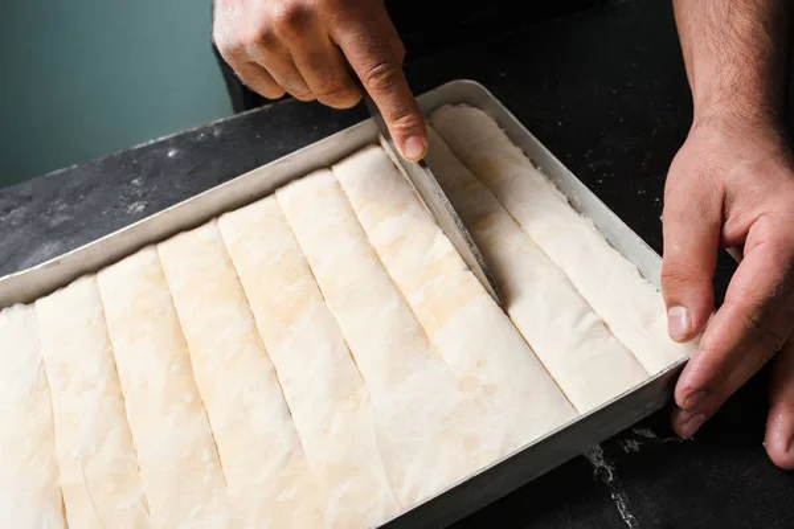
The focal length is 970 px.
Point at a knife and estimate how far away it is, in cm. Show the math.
Pixel: (436, 204)
Opposite edges: (364, 90), (502, 304)
Span in pixels = √((502 − 364)² + (304 − 90)²) = 255 px
Actual span ≈ 15.3 cm
Distance = focal length × actual span / span in pixels = 970 × 15.3 / 255 = 58.2 cm
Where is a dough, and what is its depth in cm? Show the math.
Pixel: (384, 347)
Opposite edges: (305, 177), (450, 482)
Span in pixels = √((450 − 305)² + (482 − 177)²) = 338 px
Actual span ≈ 19.2 cm
Distance = focal length × actual span / span in pixels = 970 × 19.2 / 338 = 55.1 cm
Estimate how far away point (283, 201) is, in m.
0.641
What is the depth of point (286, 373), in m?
0.560
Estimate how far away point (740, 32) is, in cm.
61.4
